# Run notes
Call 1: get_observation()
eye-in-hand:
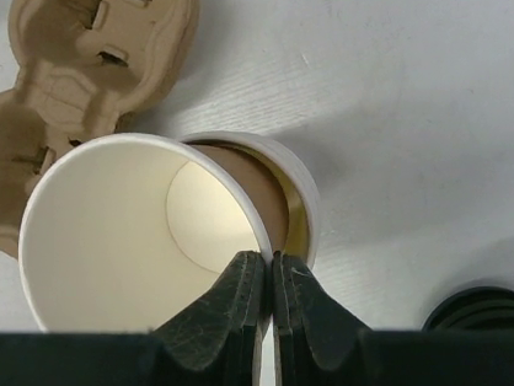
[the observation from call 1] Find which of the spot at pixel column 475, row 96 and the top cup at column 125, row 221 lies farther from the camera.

The spot at pixel column 475, row 96.

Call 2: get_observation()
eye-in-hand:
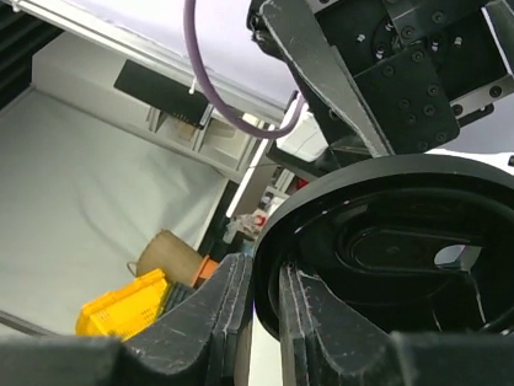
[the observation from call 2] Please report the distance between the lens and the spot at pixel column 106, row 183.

413.2 centimetres.

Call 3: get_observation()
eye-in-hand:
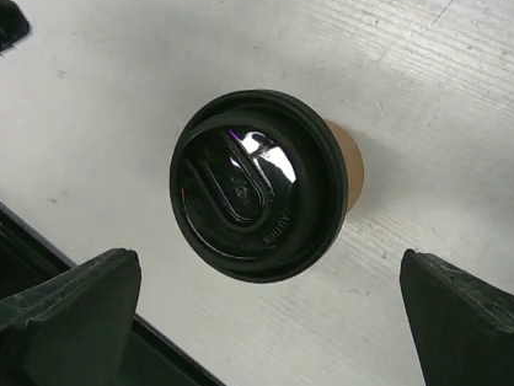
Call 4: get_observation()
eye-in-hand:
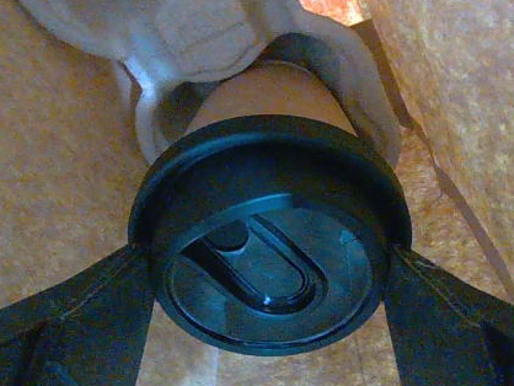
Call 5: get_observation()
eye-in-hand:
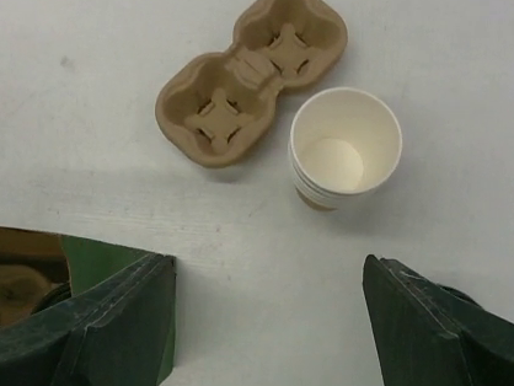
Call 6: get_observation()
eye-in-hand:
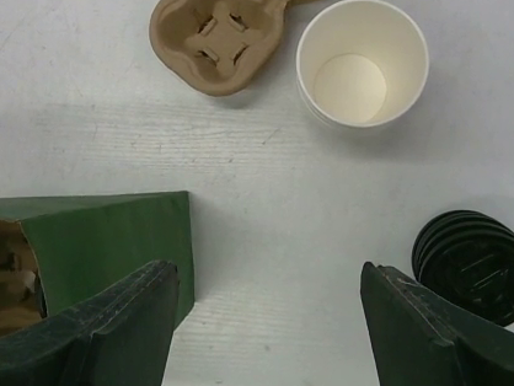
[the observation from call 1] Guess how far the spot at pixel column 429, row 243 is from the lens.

32.8 centimetres.

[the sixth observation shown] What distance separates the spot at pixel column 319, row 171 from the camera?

46.4 centimetres.

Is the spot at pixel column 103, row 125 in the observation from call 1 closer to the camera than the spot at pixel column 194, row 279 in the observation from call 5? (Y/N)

Y.

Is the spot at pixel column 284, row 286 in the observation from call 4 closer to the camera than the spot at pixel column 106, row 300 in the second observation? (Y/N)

Y.

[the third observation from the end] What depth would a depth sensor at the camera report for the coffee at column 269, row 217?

13.3 centimetres.

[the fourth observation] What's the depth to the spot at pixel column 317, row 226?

13.4 centimetres.

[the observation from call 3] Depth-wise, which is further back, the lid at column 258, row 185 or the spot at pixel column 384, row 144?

The spot at pixel column 384, row 144.

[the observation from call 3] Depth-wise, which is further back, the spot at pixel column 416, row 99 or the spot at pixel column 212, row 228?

The spot at pixel column 416, row 99.

